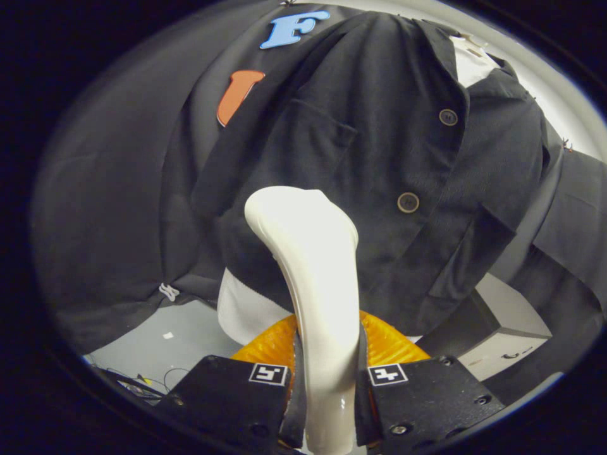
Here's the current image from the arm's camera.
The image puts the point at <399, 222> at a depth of 0.19 m.
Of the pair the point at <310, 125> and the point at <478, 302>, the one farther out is the point at <478, 302>.
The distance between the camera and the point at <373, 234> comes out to 0.19 m.
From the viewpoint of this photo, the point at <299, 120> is 0.17 m away.
